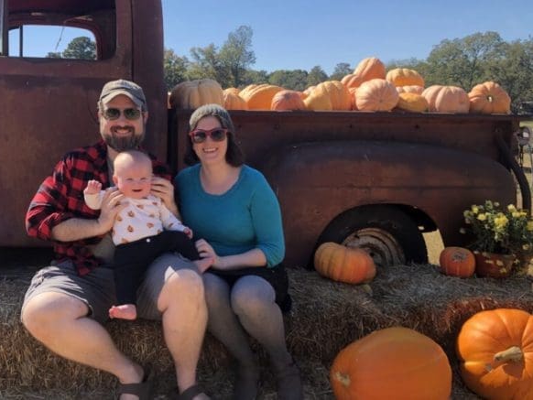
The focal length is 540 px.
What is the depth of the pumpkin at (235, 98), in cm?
388.0
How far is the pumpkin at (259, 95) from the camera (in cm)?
423.4
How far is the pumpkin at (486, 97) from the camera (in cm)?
403.1
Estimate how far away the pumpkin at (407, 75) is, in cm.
491.0
